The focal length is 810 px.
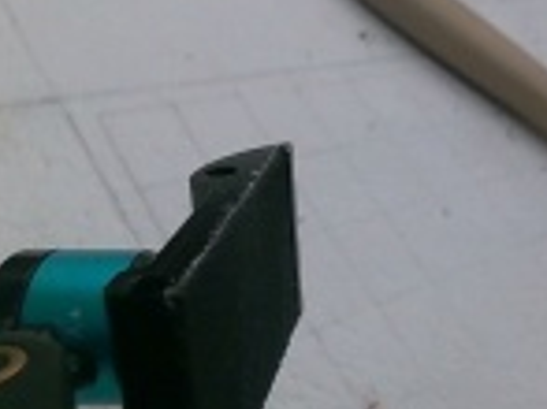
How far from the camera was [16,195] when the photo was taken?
0.18 metres

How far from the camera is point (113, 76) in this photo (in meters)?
0.21

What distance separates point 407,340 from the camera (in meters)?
0.19

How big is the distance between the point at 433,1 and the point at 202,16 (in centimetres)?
7.8

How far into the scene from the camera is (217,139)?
21.3 centimetres

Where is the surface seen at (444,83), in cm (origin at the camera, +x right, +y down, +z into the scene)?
(5.7, -4.1, 26.5)

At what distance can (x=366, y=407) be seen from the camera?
0.17 metres

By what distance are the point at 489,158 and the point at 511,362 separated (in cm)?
7.5

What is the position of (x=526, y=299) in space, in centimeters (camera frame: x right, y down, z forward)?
(6.9, 2.6, 21.3)

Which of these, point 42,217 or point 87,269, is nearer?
point 87,269

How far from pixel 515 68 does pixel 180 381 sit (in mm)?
215

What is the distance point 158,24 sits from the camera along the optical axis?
0.767 ft

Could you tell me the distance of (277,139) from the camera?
220mm

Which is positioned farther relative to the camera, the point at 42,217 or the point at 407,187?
the point at 407,187

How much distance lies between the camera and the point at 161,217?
0.19 m

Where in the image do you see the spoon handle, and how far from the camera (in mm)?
(511, 83), 258 mm

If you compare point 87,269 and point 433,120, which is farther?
point 433,120
